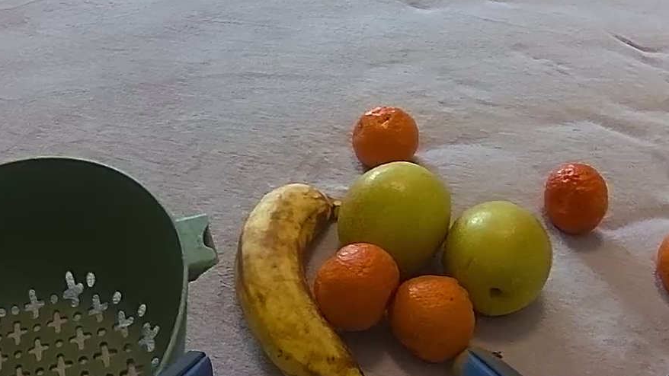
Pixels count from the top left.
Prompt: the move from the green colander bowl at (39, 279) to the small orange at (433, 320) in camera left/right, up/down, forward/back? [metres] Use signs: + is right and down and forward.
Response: +0.23, +0.02, -0.02

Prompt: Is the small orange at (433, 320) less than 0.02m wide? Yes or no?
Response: No

